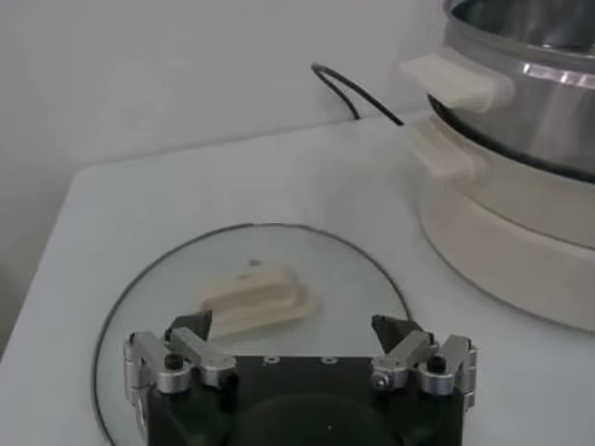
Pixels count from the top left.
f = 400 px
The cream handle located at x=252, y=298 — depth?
32.2 centimeters.
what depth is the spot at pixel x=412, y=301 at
38.0 centimeters.
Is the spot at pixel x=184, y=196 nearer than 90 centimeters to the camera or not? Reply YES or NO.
YES.
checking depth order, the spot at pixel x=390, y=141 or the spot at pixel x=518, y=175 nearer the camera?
The spot at pixel x=518, y=175.
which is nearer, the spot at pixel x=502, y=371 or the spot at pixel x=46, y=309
The spot at pixel x=502, y=371.
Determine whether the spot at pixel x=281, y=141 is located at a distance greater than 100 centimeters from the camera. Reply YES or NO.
NO.
